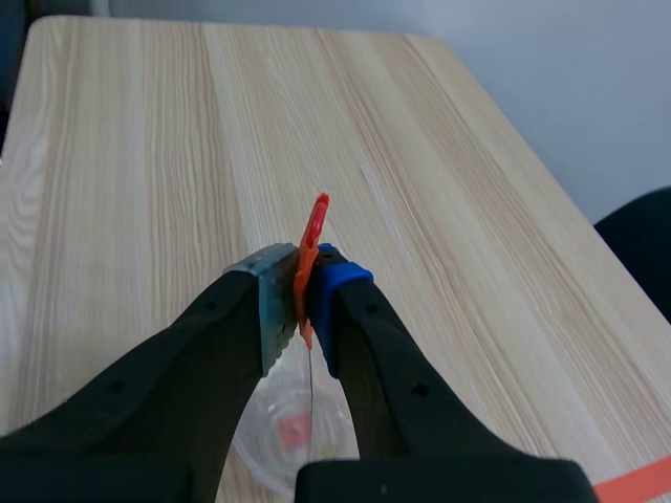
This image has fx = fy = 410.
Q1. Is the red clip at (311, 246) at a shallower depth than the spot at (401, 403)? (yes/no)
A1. no

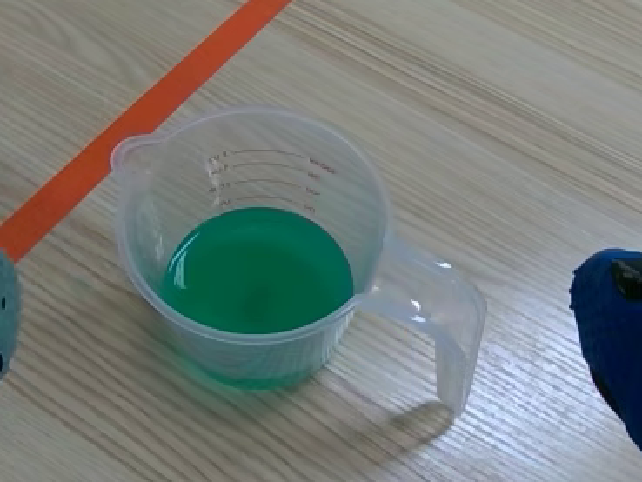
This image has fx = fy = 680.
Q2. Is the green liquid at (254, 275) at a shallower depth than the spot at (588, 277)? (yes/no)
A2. no

